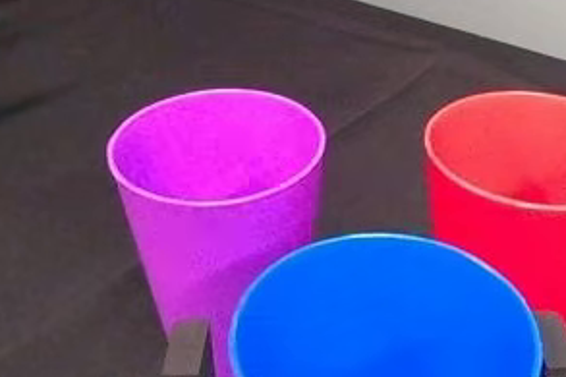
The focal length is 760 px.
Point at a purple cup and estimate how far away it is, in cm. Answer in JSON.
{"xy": [215, 167], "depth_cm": 26.1}
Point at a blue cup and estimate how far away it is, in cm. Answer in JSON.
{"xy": [385, 354], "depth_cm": 19.4}
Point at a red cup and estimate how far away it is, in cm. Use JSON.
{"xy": [536, 176], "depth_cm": 25.7}
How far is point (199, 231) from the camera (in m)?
0.203
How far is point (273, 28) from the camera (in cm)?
49.9
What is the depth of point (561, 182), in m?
0.252
